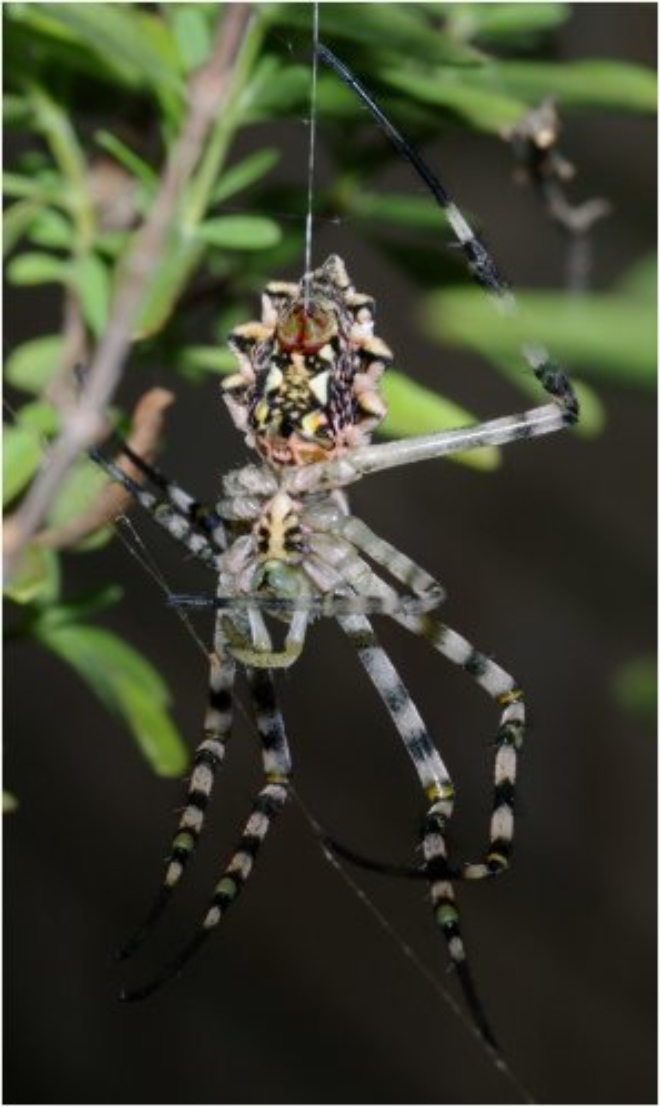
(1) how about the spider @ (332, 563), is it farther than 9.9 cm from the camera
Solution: Yes.
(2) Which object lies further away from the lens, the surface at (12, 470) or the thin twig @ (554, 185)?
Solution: thin twig @ (554, 185)
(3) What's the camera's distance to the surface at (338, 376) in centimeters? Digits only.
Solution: 14.9
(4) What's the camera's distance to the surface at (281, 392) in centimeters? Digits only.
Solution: 15.1
